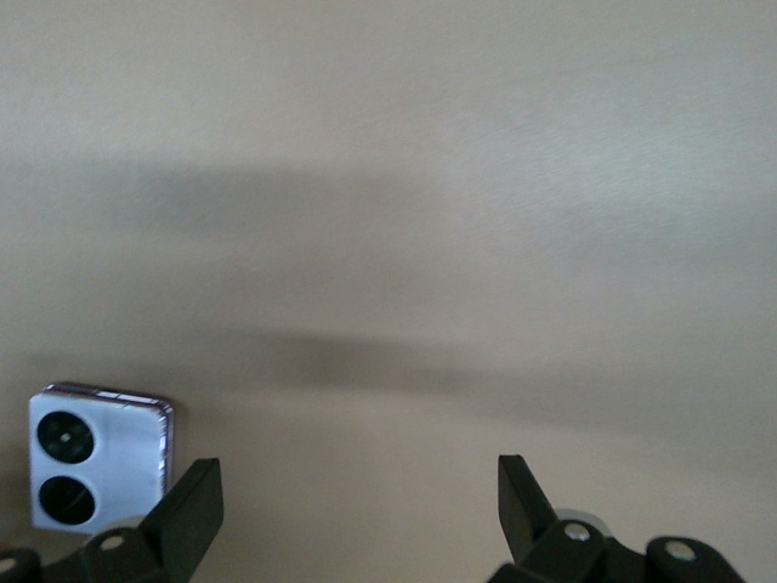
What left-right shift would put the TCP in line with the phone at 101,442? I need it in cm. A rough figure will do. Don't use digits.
left: fifteen centimetres
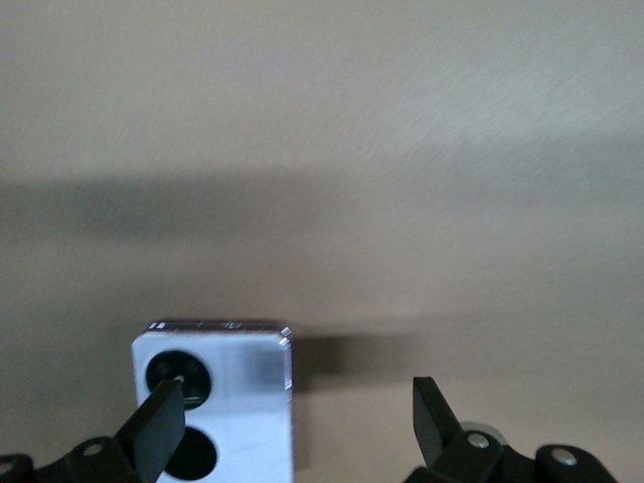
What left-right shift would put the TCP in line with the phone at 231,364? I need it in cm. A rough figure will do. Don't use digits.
left: three centimetres
